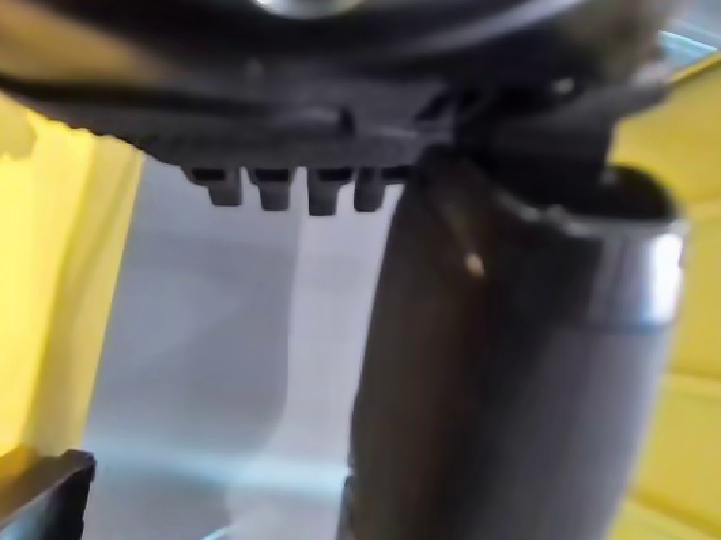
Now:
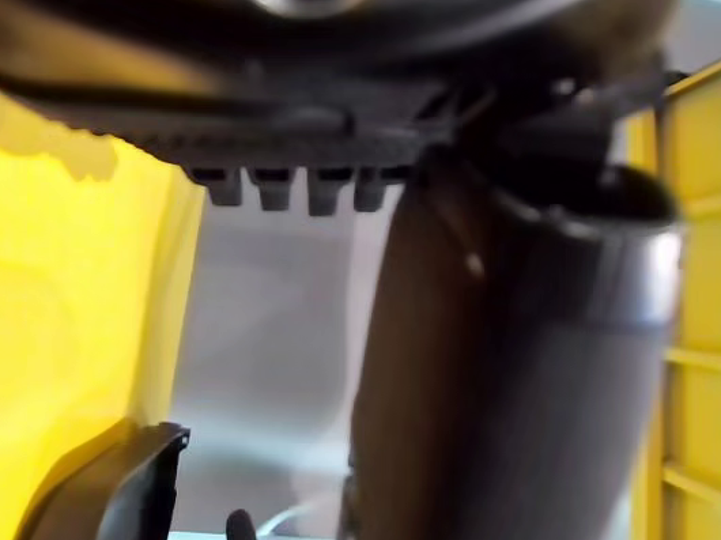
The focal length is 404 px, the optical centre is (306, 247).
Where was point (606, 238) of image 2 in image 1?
on the gripper
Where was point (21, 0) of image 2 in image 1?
on the gripper
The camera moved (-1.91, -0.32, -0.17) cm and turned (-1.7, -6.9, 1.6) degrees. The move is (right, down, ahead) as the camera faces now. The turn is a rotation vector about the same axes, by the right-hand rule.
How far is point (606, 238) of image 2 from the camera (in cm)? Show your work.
In image 1: it moves with the camera, so can't triangulate
Estimated depth ~ 4.4 cm
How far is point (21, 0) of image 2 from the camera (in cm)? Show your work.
In image 1: it moves with the camera, so can't triangulate
Estimated depth ~ 4.2 cm
